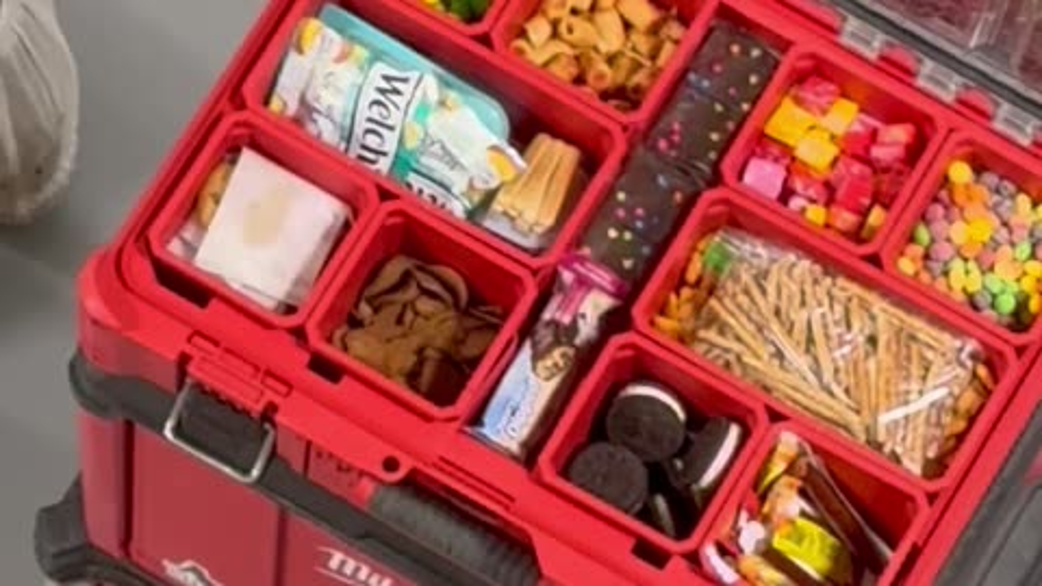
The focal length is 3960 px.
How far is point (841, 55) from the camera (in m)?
2.294
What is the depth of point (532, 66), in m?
2.265
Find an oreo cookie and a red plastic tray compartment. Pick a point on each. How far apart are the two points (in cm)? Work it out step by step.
Oreo cookie: at (611, 476), depth ≈ 217.2 cm
Red plastic tray compartment: at (858, 272), depth ≈ 224.1 cm
Difference across the image ≈ 18.1 cm
Depth difference = 224.1 - 217.2 = 6.9 cm
Distance = √(difference across the image² + depth difference²) = √(18.1² + 6.9²) = 19.4 cm
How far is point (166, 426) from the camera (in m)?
2.202
